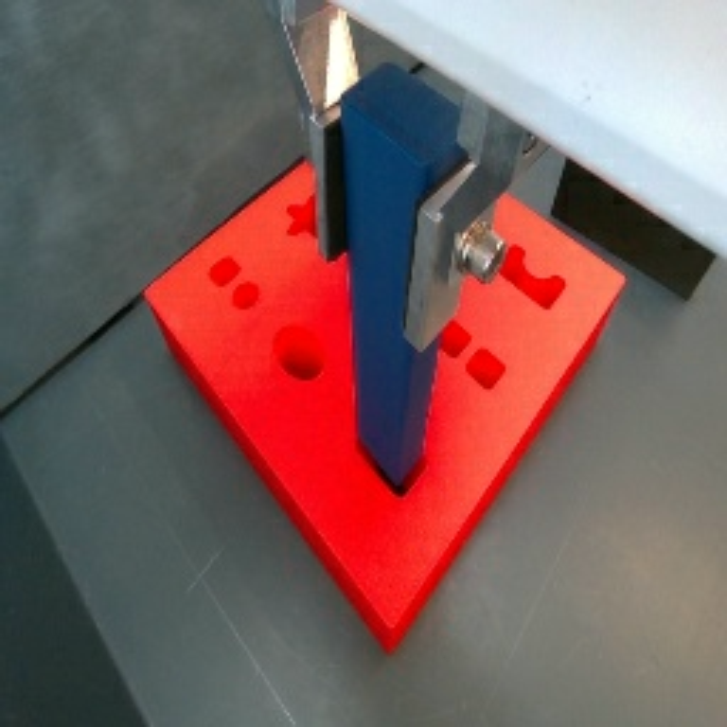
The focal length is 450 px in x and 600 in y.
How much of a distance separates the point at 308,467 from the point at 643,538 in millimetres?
202

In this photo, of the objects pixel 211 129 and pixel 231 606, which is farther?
pixel 211 129

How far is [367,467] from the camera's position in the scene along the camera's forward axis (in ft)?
0.774

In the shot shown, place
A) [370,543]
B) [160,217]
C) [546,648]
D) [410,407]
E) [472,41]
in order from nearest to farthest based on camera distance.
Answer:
[472,41]
[410,407]
[370,543]
[546,648]
[160,217]

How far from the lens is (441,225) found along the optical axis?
10.9 cm

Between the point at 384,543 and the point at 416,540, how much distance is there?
1.5 cm

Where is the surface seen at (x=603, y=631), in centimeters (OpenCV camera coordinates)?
(13.6, 10.9, 24.1)

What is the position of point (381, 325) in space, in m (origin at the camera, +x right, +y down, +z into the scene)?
(0.010, -0.012, 0.167)

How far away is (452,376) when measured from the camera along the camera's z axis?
260mm

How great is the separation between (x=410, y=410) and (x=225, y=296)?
159 millimetres

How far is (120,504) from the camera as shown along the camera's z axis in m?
0.285

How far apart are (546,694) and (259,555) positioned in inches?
6.58

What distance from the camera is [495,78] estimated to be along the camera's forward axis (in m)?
0.072

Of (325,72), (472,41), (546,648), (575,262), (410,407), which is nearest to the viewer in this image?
(472,41)

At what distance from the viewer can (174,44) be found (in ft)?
1.213

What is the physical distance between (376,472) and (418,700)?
9.1 centimetres

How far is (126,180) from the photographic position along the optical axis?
354 millimetres

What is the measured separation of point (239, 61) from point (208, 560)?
0.324 metres

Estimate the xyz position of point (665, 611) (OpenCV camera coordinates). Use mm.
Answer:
(173, 102, 245)

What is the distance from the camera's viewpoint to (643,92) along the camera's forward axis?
61 mm

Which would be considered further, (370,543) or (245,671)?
(245,671)

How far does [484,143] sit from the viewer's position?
0.099 metres

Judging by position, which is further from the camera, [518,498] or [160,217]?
[160,217]
